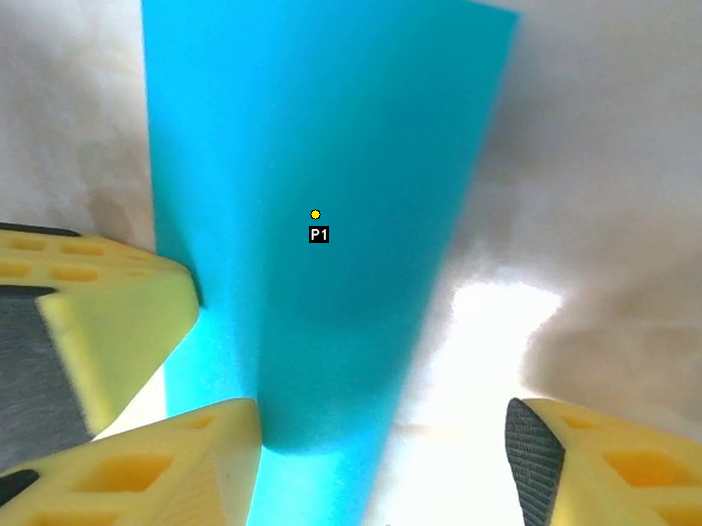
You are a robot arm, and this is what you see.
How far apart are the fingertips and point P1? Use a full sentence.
Measured from the fingertips, point P1 is 4.6 cm away.
